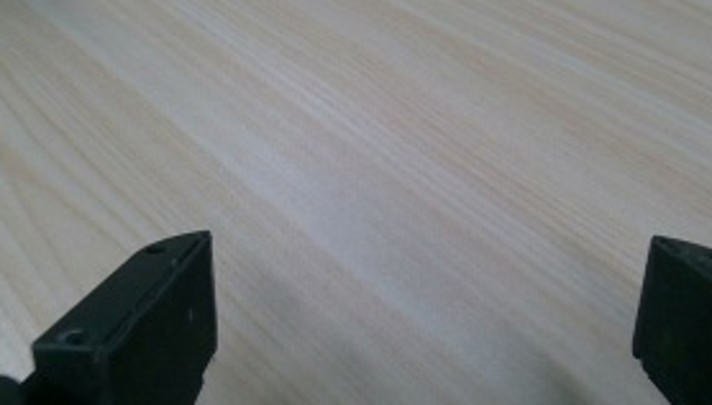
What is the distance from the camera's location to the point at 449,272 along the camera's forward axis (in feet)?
0.426

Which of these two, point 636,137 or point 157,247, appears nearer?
point 157,247

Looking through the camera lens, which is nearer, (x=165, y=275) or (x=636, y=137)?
(x=165, y=275)

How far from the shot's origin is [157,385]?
0.237 ft

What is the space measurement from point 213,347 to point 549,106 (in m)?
0.114

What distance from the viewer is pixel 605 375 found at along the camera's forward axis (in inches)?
4.52

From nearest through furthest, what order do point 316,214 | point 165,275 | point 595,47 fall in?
point 165,275 → point 316,214 → point 595,47

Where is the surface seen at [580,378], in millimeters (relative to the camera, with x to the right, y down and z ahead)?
(47, 37, 115)

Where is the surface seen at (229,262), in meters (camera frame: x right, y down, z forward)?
(-0.030, 0.014, 0.133)

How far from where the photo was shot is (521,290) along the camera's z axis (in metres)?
0.127

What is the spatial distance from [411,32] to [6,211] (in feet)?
0.410

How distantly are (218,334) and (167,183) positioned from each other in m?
0.045

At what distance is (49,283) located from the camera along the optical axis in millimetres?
130

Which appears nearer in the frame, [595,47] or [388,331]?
[388,331]

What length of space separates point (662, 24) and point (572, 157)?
6.9 cm

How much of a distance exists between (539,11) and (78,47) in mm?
147

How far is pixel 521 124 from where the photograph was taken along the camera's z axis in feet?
0.511

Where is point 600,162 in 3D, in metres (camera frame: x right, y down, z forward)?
(0.066, -0.011, 0.147)

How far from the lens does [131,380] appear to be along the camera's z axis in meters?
0.066

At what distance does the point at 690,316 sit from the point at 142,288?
0.254 feet

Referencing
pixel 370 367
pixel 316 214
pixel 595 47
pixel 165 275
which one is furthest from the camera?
pixel 595 47

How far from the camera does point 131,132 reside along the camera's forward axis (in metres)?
0.156

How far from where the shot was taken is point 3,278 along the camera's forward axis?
5.15 inches
